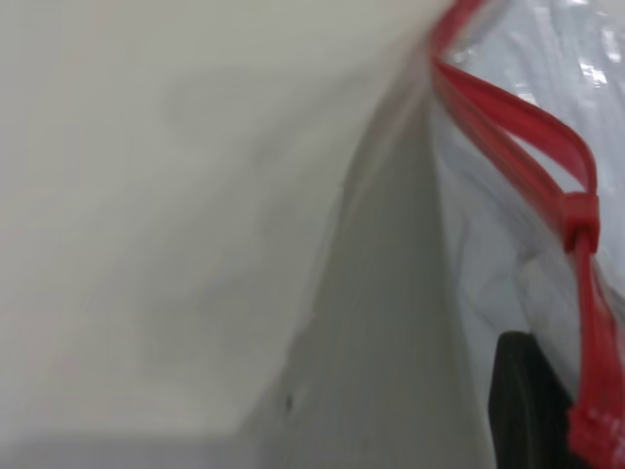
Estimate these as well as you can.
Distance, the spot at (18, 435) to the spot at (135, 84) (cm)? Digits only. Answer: 12.6
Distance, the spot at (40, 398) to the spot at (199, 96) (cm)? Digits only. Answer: 12.1
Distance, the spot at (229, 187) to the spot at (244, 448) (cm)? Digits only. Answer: 9.3
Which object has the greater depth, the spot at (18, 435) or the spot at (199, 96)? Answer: spot at (199, 96)
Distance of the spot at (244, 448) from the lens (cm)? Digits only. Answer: 19.9
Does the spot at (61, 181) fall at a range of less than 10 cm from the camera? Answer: no
